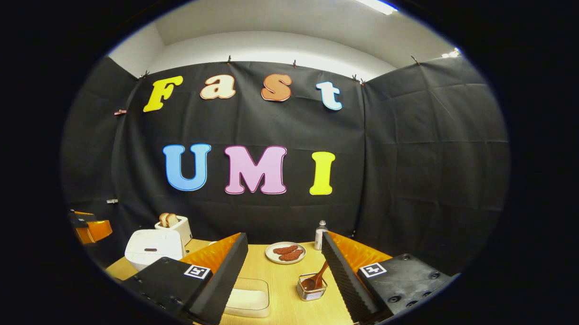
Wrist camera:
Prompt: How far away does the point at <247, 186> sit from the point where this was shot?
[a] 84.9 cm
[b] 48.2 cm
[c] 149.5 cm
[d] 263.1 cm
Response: a

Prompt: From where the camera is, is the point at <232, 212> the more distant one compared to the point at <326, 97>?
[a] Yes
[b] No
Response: b

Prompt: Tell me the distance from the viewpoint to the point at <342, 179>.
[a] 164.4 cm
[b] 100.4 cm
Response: b

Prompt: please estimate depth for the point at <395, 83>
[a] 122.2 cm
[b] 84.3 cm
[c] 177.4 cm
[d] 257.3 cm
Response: b

